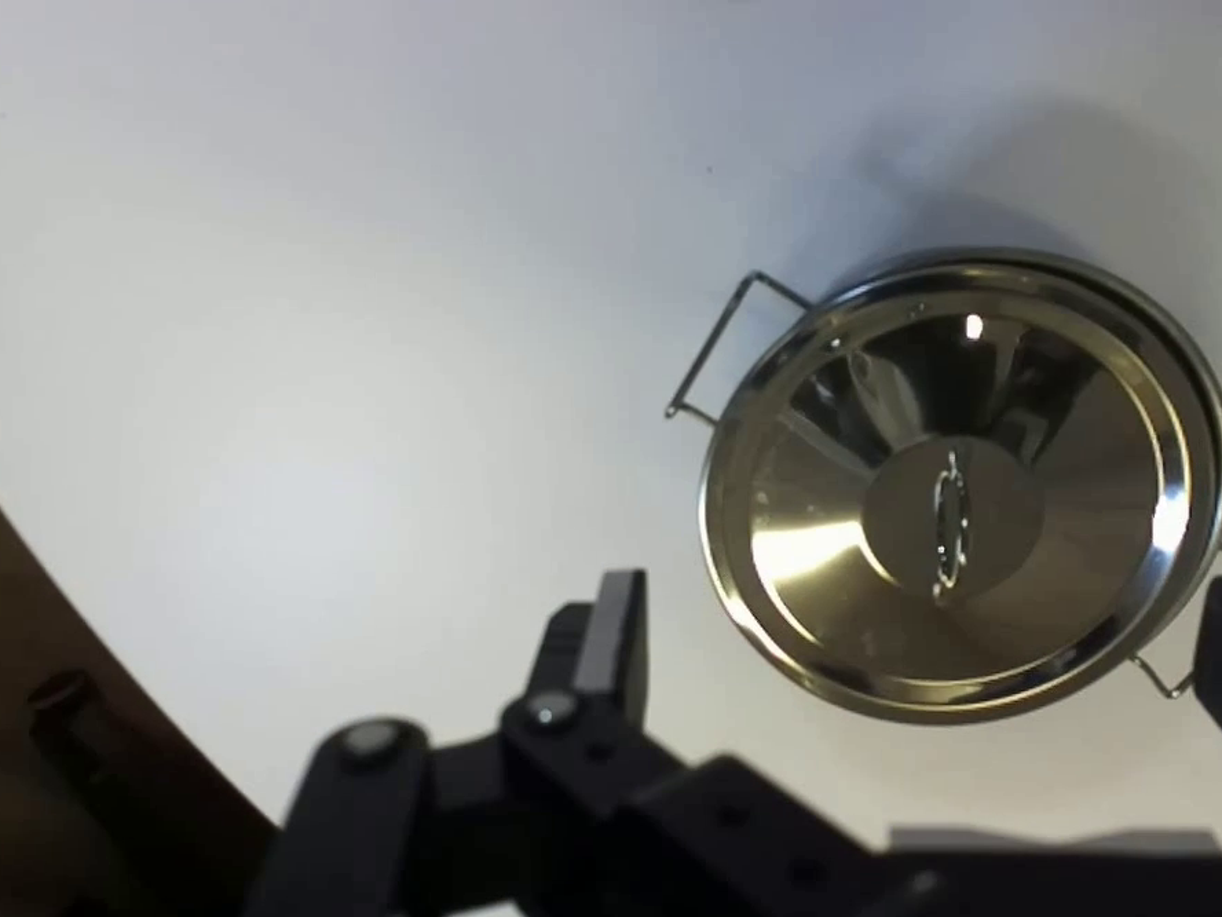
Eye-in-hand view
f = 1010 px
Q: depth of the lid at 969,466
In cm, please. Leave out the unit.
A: 20.2
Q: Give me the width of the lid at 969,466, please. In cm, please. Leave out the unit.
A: 10.5
